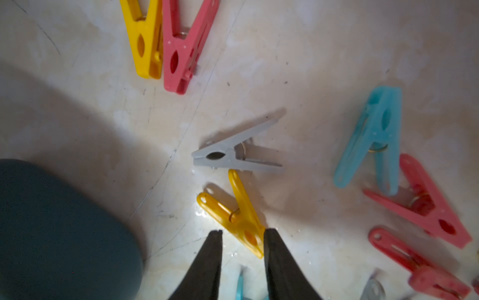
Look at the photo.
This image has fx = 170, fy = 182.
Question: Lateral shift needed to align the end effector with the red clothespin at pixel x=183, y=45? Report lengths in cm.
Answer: 3.7 cm to the left to line up with the red clothespin at pixel x=183, y=45.

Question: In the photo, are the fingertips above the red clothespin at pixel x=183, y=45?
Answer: No.

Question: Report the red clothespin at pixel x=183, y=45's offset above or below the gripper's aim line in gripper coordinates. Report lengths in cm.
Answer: In the end effector's frame, the vertical correction needed to align with the red clothespin at pixel x=183, y=45 is 9.4 cm up.

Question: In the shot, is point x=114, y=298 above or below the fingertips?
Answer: Point x=114, y=298 appears below the fingertips in the shot.

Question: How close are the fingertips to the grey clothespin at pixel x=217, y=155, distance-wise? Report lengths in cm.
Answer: About 5.2 cm straight-line.

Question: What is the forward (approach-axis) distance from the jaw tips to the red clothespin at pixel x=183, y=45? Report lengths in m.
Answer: About 0.046 m, forward only.

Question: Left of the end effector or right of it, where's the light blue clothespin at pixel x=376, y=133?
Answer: Right, judging by the image.

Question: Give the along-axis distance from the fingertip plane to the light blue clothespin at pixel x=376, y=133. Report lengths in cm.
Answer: The light blue clothespin at pixel x=376, y=133 is 2.3 cm ahead.

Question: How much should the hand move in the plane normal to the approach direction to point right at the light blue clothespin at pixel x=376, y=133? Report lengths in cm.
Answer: In gripper coordinates, pointing the fingers straight at the light blue clothespin at pixel x=376, y=133 calls for a shift of 6.9 cm to the right and 5.4 cm up.

